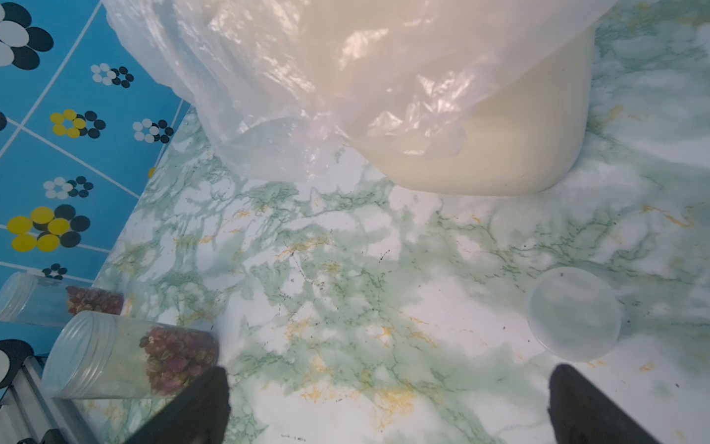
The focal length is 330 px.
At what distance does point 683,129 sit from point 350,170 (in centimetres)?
28.6

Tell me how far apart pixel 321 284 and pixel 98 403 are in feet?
1.180

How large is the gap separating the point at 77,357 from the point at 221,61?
0.298 meters

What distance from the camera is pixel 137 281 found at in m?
0.527

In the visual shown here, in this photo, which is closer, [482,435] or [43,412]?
[482,435]

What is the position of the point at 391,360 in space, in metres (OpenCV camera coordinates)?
(0.031, 0.103, 0.276)

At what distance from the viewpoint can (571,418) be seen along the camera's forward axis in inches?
3.08

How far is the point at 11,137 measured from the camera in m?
0.565

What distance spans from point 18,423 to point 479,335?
0.685m

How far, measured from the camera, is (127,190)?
2.273 ft

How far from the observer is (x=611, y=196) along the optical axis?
9.01 inches

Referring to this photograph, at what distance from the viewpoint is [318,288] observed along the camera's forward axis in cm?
33.9

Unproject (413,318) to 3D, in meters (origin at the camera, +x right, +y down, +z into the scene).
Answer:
(0.050, 0.073, 0.277)

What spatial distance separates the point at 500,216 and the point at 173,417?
0.816ft

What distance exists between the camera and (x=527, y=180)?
9.19 inches

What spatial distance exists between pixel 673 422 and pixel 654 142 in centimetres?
17.1

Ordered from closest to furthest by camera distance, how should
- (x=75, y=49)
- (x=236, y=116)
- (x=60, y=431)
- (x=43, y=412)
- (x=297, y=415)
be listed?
(x=236, y=116), (x=297, y=415), (x=60, y=431), (x=43, y=412), (x=75, y=49)

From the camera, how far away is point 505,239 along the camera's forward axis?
0.259m

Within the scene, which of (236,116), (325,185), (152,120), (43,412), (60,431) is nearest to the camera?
(236,116)

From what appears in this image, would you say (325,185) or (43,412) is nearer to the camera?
(325,185)

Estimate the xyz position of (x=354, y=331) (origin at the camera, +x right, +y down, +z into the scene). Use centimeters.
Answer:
(0.2, 8.9, 30.3)

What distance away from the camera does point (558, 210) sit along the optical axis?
9.64 inches

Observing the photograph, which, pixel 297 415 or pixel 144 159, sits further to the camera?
pixel 144 159
